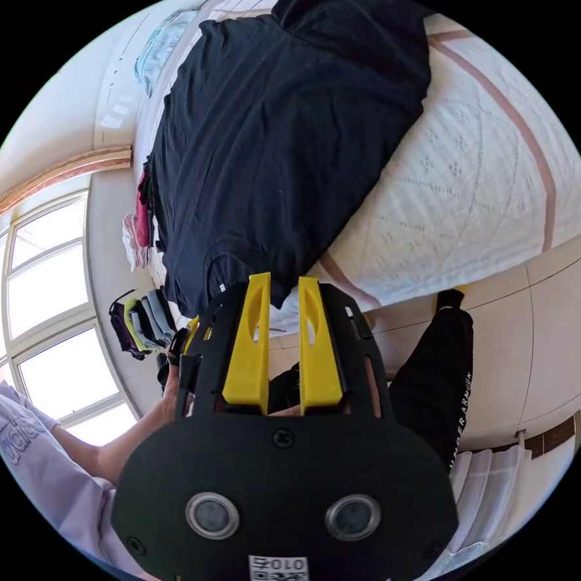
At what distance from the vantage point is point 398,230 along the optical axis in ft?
0.409

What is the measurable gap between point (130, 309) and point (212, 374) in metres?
1.090

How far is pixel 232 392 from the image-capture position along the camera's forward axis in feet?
0.193

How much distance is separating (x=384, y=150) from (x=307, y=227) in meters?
0.091

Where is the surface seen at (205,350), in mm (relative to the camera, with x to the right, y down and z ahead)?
(-37, 26, 73)

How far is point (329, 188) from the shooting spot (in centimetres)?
13.8

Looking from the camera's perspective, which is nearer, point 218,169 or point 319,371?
point 319,371

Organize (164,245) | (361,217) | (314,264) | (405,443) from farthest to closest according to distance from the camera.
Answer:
1. (164,245)
2. (314,264)
3. (361,217)
4. (405,443)

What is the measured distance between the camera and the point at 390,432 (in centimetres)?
4.2

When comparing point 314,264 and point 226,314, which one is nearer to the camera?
point 226,314

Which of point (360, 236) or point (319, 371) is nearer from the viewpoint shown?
point (319, 371)

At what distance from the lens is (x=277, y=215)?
173 millimetres

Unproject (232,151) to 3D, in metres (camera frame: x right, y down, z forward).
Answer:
(-0.064, -0.158, 0.167)

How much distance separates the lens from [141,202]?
0.514 m

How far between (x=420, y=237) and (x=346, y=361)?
0.381ft

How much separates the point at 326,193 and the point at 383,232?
56 millimetres

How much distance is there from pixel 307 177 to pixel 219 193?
4.99 inches

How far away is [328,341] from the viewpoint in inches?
3.08

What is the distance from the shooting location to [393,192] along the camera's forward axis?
115 mm

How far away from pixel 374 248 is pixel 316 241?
0.051 m

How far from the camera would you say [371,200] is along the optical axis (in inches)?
5.05

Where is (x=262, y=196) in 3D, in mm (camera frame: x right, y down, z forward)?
(-29, -97, 174)

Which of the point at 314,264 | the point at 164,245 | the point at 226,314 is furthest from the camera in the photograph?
the point at 164,245
